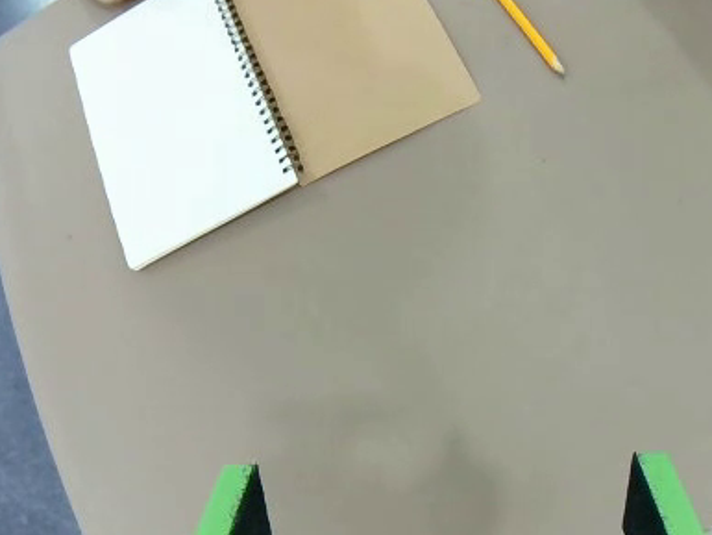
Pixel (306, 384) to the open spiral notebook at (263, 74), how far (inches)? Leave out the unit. 8.8
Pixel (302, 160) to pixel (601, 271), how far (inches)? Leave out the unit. 8.6
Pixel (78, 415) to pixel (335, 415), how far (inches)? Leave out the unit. 7.9
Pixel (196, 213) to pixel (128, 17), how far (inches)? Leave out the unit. 7.3
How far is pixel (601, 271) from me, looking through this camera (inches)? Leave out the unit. 16.4
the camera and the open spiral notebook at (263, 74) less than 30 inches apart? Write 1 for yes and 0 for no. 1
